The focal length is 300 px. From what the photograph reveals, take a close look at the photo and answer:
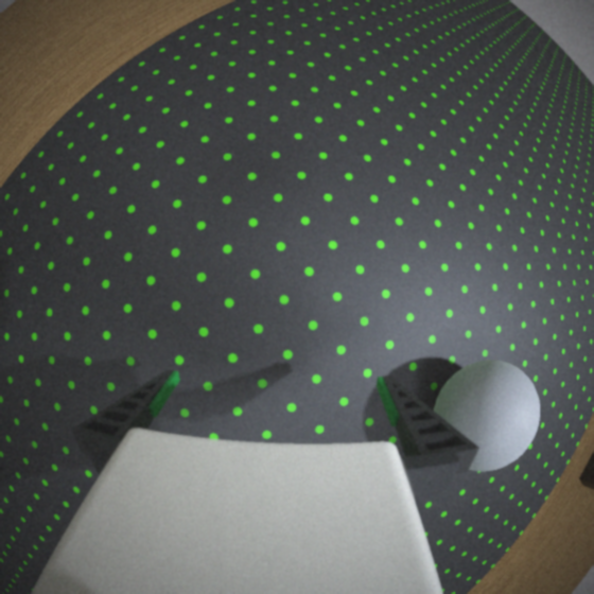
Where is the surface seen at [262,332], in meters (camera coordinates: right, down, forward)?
(-0.019, 0.020, 0.167)

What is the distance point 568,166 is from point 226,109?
0.363m

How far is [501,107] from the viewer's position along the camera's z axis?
0.217 m

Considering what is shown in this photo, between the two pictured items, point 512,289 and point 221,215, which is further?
point 512,289

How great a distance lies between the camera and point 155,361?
158 mm

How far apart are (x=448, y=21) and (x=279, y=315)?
402 mm

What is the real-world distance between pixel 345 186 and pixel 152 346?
15.2cm

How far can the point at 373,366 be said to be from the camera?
0.173m

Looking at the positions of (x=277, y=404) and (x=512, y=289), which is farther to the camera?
(x=512, y=289)

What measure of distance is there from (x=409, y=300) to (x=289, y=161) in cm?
11.6

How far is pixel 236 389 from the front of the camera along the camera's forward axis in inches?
6.39

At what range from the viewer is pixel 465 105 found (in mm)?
208

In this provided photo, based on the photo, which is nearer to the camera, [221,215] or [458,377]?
[458,377]

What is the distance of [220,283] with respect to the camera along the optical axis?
0.167m

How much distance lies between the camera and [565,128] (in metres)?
0.236

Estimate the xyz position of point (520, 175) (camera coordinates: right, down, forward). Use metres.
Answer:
(0.203, -0.110, 0.208)

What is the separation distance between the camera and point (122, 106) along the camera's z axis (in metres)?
0.169
